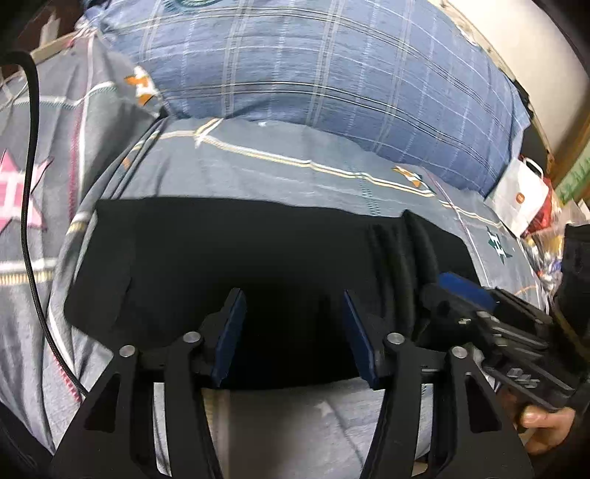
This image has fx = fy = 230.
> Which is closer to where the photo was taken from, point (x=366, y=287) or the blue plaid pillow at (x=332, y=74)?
Point (x=366, y=287)
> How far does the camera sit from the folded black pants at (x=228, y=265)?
Roughly 0.149 m
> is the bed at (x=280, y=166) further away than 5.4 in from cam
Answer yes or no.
Yes
